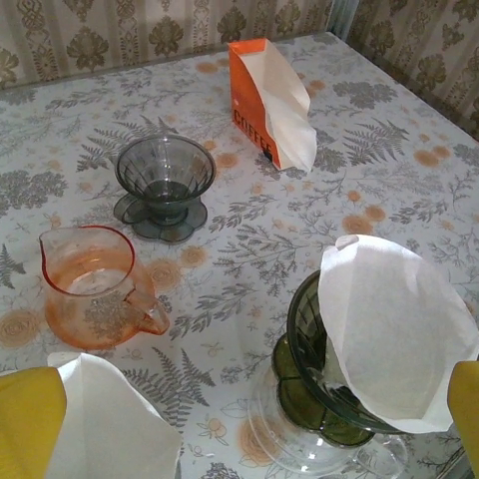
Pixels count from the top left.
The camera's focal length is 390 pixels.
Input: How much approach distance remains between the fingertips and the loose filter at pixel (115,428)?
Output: Something like 6.1cm.
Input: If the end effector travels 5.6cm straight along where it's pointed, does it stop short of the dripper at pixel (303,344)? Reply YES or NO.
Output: YES
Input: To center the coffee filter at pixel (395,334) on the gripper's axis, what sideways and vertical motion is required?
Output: Shift 8.8cm right and 8.5cm down.
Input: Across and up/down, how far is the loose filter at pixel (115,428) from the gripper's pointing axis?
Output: Shift 6.8cm left and 9.5cm down.
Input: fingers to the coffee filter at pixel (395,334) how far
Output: My estimate: 17.1cm.
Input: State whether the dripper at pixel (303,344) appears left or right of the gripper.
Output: Hmm, right.
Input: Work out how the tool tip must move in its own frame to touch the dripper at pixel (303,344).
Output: Move the gripper 3.0cm right, 8.2cm down and 10.8cm forward.
